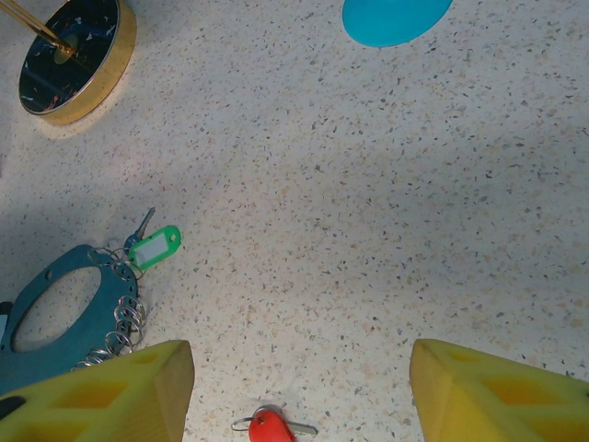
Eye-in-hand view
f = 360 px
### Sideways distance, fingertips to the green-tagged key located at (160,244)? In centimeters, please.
left 11 cm

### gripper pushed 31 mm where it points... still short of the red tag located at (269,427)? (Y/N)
Y

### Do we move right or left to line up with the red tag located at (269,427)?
left

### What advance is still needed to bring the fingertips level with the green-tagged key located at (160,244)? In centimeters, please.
17 cm

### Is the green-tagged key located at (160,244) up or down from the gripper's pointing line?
down

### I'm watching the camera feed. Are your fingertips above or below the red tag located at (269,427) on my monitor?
above

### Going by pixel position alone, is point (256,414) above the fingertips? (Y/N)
N

